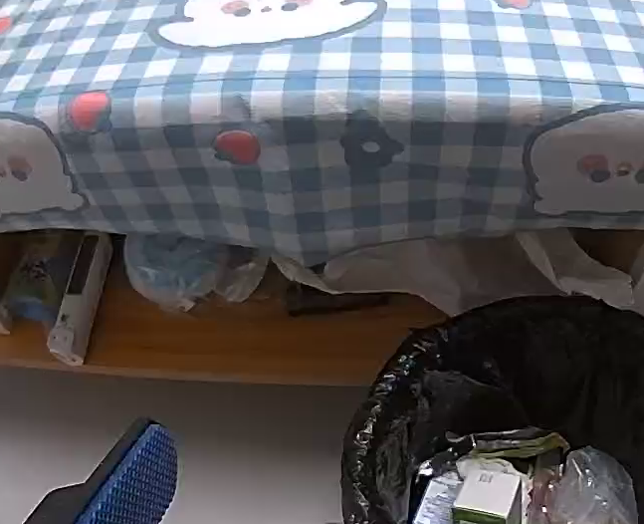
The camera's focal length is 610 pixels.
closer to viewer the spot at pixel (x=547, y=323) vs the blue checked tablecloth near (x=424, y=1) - the blue checked tablecloth near (x=424, y=1)
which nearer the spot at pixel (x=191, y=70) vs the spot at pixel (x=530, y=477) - the spot at pixel (x=191, y=70)
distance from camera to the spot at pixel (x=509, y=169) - 11.5 in
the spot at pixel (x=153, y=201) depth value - 13.1 in
